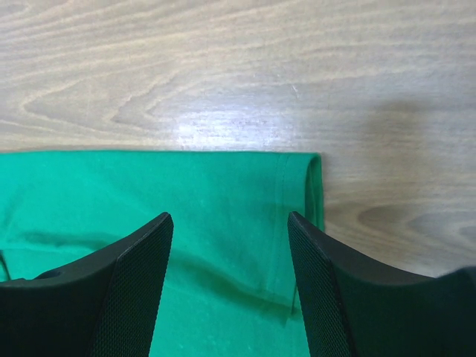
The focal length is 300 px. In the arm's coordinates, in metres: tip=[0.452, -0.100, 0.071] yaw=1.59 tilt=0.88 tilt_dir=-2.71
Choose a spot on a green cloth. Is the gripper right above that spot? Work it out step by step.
Green cloth: at (68, 204)
Going straight down, the gripper lands at: (263, 203)
Offset right in the picture ≈ -0.205 m
Offset up in the picture ≈ -0.013 m
Picture right, in the arm's axes = (cos(yaw), sin(yaw)) = (cos(1.59), sin(1.59)) = (-0.019, 1.000)
Picture up, in the arm's axes = (-sin(yaw), cos(yaw)) = (-1.000, -0.019)
Move = offset right × picture right + offset up × picture up = -0.205 × (-0.019, 1.000) + (-0.013) × (-1.000, -0.019) = (0.017, -0.205) m
Target = tip + move = (0.452, -0.100) + (0.017, -0.205) = (0.469, -0.305) m
Length of the move = √(0.017² + (-0.205)²) = 0.206 m
Lined up (within 0.02 m)? 0.206 ≥ 0.02, so no
